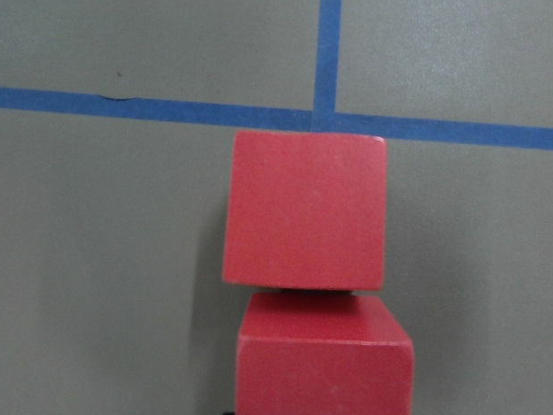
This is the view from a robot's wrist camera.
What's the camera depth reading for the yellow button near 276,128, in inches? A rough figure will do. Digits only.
Not in frame.
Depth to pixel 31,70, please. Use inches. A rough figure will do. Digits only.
8
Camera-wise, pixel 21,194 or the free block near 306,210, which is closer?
free block near 306,210
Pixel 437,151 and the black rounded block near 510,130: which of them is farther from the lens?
No black rounded block in this image.
